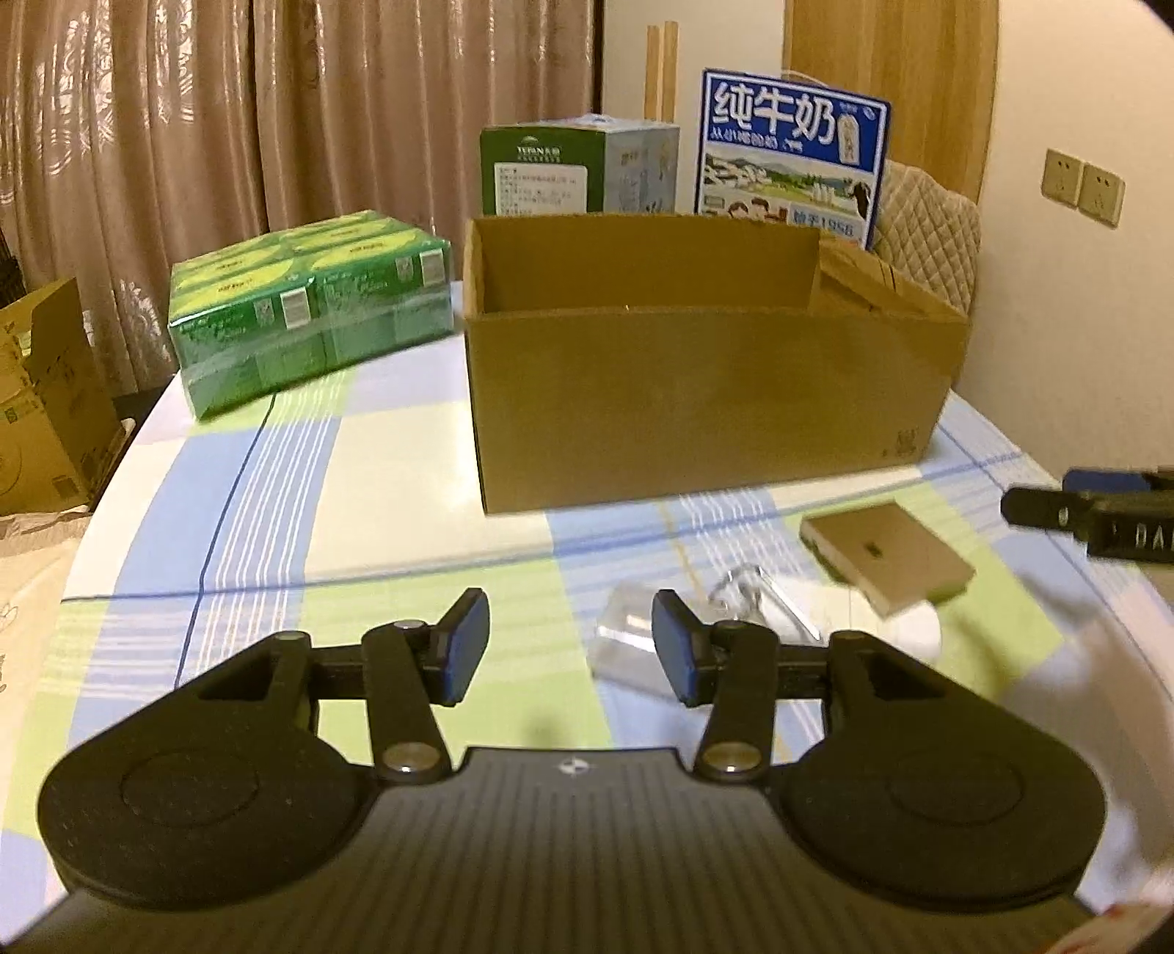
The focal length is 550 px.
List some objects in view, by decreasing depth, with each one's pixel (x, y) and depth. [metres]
- beige quilted chair: [930, 232], 0.679 m
- green and white box: [587, 163], 0.416 m
- green tissue pack: [269, 312], 0.388 m
- brown cardboard carton: [883, 551], 0.278 m
- small brown cardboard box: [610, 357], 0.269 m

